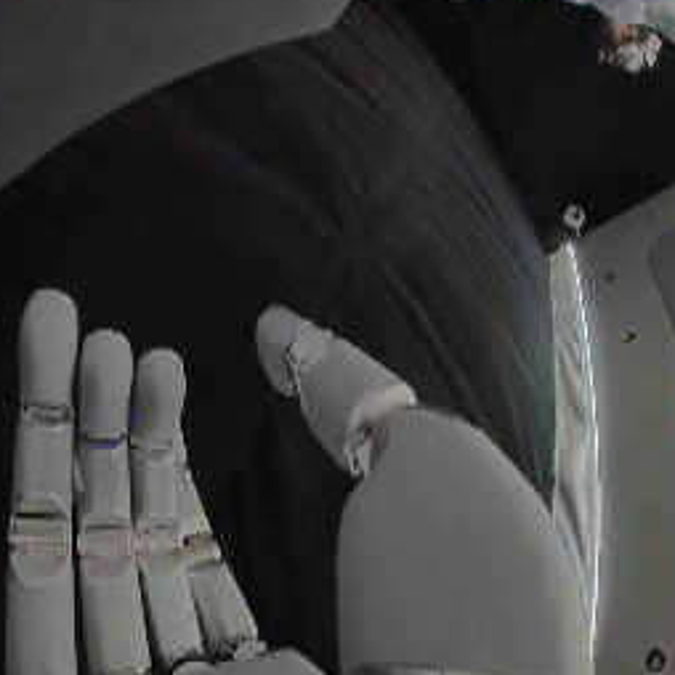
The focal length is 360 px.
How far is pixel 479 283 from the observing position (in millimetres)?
1502

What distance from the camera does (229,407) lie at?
593mm

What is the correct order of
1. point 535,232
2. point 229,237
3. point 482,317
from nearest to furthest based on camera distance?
point 229,237 < point 482,317 < point 535,232

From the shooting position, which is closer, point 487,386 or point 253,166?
point 253,166

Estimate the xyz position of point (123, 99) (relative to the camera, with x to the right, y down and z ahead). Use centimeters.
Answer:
(-21.3, -21.9, 32.0)

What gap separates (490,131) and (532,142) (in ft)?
1.05

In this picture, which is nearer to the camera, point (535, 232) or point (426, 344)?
point (426, 344)

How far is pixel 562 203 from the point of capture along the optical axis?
2.60m

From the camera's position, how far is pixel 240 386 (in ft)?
2.03

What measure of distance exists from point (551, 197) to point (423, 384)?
2.38m

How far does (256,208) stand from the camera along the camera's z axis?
0.82 m

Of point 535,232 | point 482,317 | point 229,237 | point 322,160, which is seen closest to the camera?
point 229,237

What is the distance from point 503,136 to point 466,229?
1383mm

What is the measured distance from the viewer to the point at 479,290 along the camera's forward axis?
147.4 cm

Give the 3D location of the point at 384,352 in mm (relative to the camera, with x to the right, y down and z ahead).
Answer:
(122, 29, 946)

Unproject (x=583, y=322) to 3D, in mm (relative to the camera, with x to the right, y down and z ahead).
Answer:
(1617, -158, 2133)

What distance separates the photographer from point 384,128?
1372mm

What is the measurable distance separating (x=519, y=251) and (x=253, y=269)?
187.0cm

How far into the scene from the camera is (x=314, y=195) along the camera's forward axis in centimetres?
96.7

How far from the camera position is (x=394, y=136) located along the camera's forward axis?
1.41 m

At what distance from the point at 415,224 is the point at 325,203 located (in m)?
0.42

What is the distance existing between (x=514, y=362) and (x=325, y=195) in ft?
3.44
